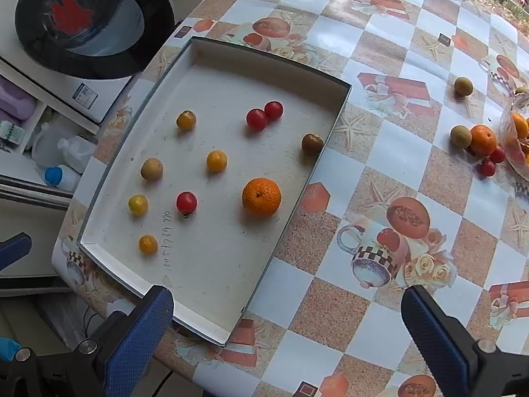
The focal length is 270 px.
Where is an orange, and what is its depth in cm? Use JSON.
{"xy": [262, 193], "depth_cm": 24.6}
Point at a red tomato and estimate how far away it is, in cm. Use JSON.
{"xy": [257, 119], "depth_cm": 26.8}
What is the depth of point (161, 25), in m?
0.499
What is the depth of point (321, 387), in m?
0.245
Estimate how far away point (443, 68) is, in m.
0.293
